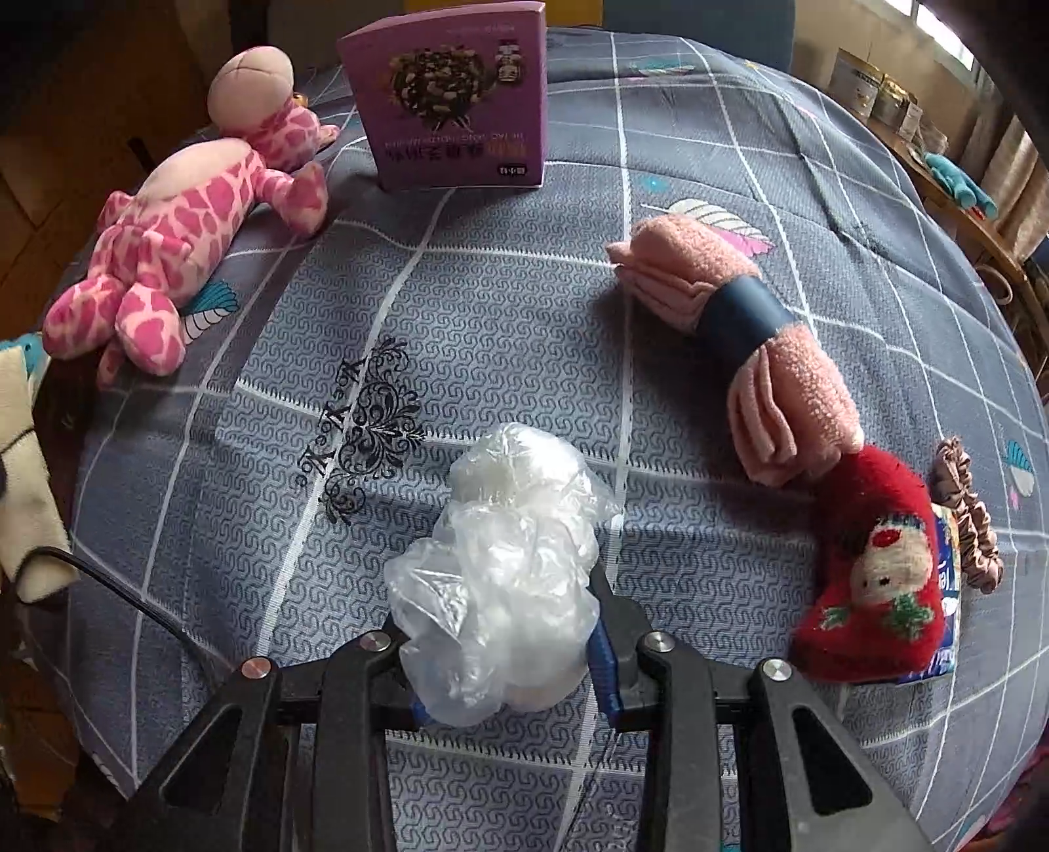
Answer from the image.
How far away from the viewer does the crumpled plastic bag sit? About 0.079m.
Could you tell me whether the crumpled plastic bag would fit into a gap 0.07m wide? Yep.
